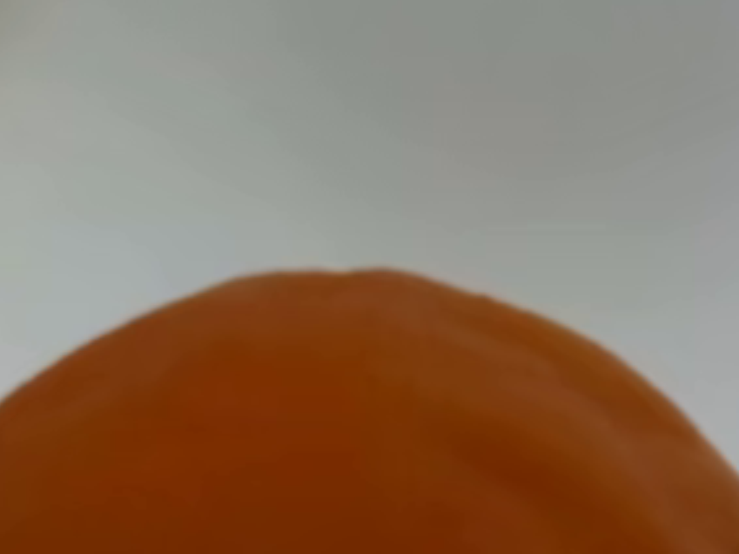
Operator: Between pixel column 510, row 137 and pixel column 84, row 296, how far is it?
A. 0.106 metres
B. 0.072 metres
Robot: B.
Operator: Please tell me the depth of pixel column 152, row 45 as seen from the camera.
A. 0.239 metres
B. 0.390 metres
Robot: A.
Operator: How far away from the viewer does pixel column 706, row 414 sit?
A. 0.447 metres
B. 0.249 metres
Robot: B.
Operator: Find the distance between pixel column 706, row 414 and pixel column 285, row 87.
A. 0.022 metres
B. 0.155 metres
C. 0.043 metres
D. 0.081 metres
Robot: D.
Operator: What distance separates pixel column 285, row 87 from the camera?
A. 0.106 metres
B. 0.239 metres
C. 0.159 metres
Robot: B.
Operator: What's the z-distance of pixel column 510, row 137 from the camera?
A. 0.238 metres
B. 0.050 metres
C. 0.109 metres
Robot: A.
